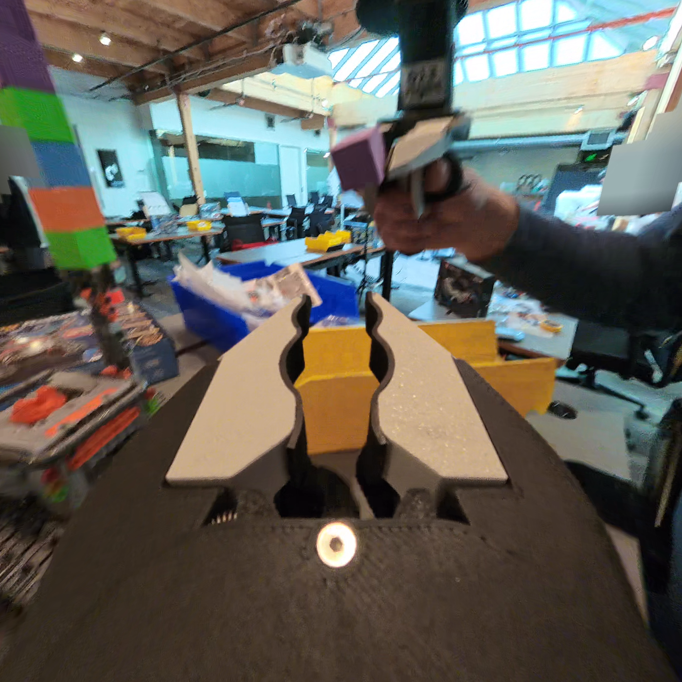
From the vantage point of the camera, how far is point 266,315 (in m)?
0.494

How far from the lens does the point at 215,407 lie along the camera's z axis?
7.9 cm

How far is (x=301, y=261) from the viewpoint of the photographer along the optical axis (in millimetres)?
2473

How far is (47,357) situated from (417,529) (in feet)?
1.644

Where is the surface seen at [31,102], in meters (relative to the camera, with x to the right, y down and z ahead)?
(-0.176, -0.136, 0.170)

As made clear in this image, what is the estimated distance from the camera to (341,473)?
0.314 meters

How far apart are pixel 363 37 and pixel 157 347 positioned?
5.017m

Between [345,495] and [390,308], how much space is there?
0.212 meters

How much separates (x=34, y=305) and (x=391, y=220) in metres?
1.331

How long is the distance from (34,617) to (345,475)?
0.932ft

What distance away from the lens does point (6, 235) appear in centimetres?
281.6

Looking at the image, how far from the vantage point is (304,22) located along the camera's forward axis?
11.255ft

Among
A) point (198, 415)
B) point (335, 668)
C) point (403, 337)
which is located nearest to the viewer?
point (335, 668)

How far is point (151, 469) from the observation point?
0.213 ft

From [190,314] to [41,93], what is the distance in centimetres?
39.9

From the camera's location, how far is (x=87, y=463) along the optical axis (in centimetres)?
20.9

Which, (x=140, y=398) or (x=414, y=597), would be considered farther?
(x=140, y=398)

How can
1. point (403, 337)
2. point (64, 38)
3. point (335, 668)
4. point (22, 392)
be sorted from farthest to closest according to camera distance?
point (64, 38) → point (22, 392) → point (403, 337) → point (335, 668)

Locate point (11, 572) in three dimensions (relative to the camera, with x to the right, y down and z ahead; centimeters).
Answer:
(-18.4, 12.9, 17.8)

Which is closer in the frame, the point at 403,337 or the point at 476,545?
the point at 476,545

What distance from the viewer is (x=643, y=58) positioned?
4.127 metres

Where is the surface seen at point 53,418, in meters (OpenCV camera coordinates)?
(-0.192, 0.051, 0.208)

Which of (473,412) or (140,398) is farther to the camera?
(140,398)
